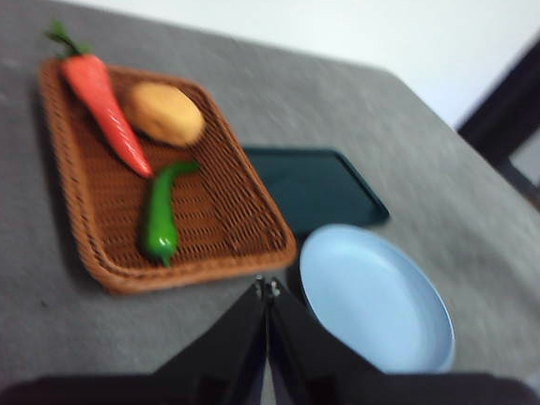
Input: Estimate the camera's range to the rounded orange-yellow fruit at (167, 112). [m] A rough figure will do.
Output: Estimated at 0.47 m.
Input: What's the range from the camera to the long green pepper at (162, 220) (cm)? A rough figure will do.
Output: Somewhere near 38 cm.
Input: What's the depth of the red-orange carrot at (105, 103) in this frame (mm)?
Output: 432 mm from the camera.
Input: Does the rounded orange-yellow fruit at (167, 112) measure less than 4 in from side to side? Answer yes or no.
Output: Yes
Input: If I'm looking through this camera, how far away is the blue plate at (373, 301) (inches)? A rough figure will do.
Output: Estimated at 20 in.
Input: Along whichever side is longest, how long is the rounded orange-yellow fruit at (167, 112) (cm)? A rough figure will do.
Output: 9 cm end to end.
